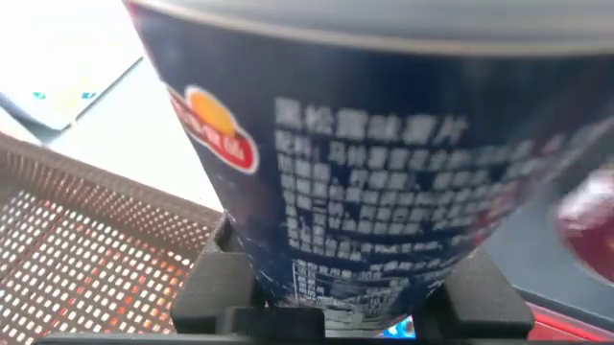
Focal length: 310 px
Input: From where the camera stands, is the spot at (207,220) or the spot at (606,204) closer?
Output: spot at (606,204)
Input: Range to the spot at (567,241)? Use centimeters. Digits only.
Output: 19.9
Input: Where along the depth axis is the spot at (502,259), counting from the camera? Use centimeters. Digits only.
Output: 19.8
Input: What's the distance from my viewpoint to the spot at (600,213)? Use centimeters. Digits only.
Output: 18.7
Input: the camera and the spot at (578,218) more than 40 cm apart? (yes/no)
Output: No.
